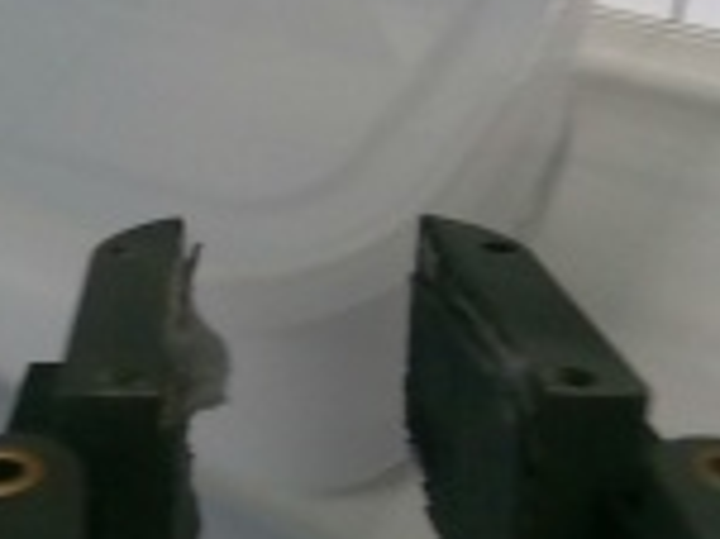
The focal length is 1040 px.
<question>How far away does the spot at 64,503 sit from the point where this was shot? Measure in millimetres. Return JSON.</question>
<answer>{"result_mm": 69}</answer>
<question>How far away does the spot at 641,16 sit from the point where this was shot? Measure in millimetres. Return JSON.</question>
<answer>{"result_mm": 264}</answer>
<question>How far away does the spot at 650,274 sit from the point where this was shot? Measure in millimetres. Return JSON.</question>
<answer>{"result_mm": 207}</answer>
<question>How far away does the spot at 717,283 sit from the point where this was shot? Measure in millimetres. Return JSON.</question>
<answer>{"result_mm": 204}</answer>
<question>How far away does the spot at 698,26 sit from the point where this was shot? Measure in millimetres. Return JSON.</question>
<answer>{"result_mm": 259}</answer>
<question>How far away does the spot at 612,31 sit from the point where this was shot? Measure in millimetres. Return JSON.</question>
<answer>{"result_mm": 261}</answer>
